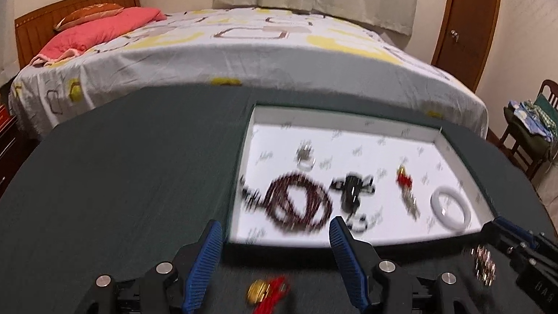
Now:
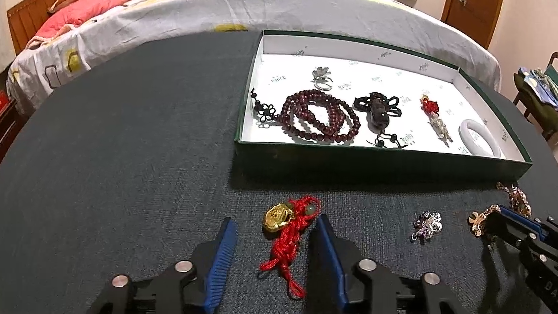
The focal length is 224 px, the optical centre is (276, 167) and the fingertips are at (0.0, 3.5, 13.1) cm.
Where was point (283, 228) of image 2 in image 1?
[261, 301]
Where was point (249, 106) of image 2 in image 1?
[238, 191]
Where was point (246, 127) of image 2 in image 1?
[235, 214]
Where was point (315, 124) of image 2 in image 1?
[293, 213]
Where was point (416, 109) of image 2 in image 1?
[391, 183]
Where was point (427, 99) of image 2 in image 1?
[402, 172]
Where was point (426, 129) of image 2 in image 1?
[396, 205]
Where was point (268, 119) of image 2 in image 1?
[254, 205]
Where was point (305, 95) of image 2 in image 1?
[286, 181]
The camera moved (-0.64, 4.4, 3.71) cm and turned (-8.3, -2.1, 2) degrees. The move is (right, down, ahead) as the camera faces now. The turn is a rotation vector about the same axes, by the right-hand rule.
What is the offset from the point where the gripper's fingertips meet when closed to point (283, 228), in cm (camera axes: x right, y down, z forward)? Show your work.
Match in image 1: (261, 301)
Lens distortion: too large to triangulate
Estimated depth ≈ 12.1 cm
Right of the camera = (x - centre x) * depth / focal length = (283 - 276) * 12.1 / 224 = 0.4 cm
Down from the camera = (y - centre y) * depth / focal length = (228 - 167) * 12.1 / 224 = 3.3 cm
From the fingertips = (right, down, depth) - fingertips = (0.4, 3.3, 12.1) - (0.0, 3.5, 13.1) = (0.4, -0.2, -1.0) cm
Between the fingers? yes
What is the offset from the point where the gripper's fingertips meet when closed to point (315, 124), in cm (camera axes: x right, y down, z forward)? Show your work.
Match in image 1: (293, 213)
Lens distortion: small
Corrected for the turn = (293, 213) rotated by (8.3, 2.1, -2) degrees = (302, 179)
Disparity in y = 179 - 124 = 55 px
Pixels from centre = 179 - 167 = 12 px
Depth = (focal length * move down - pixels from centre * move ahead) / disparity = (224 * 4.4 - 12 * 3.71) / 55 = (985.6 - 44.52) / 55 = 941.08 / 55 = 17.1 cm
Right of the camera = (x - centre x) * depth / focal length = (315 - 276) * 17.1 / 224 = 3.0 cm
Down from the camera = (y - centre y) * depth / focal length = (124 - 167) * 17.1 / 224 = -3.3 cm
From the fingertips = (right, down, depth) - fingertips = (3.0, -3.3, 17.1) - (0.0, 3.5, 13.1) = (3.0, -6.8, 4.0) cm
Between the fingers? no
